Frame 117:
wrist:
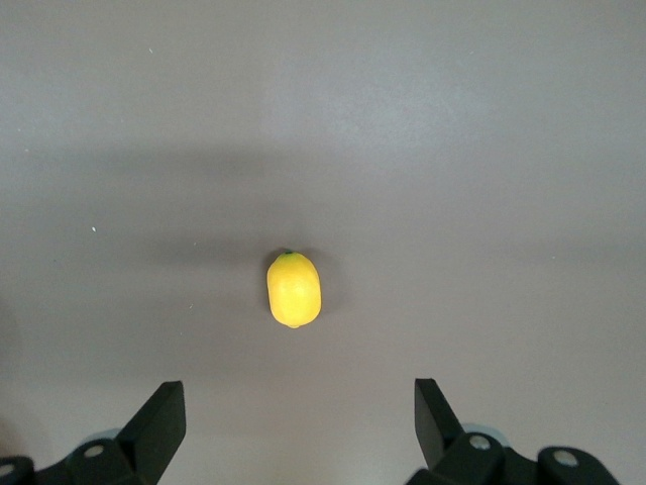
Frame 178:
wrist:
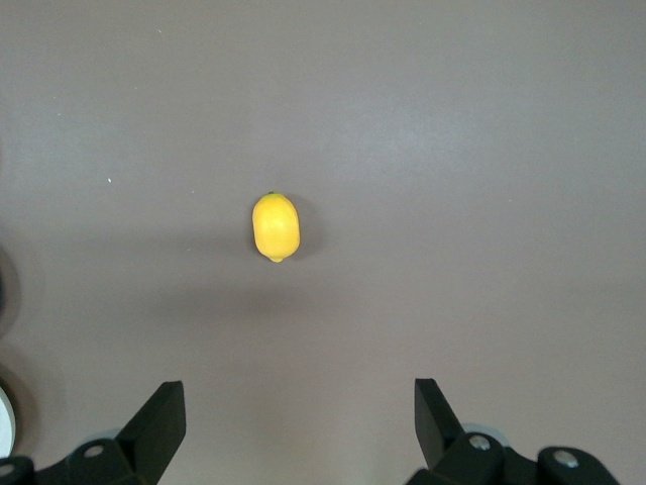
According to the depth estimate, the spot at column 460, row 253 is 22.1 in from the camera.
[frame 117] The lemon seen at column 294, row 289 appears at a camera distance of 17.0 in.
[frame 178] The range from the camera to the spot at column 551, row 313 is 22.6 in.
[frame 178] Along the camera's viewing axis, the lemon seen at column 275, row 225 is 19.7 in out.
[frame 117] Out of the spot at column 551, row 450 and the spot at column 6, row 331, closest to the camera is the spot at column 551, row 450.
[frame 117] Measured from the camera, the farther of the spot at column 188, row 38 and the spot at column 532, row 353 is the spot at column 532, row 353.
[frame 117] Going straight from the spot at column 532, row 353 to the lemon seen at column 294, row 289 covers 13.5 in.
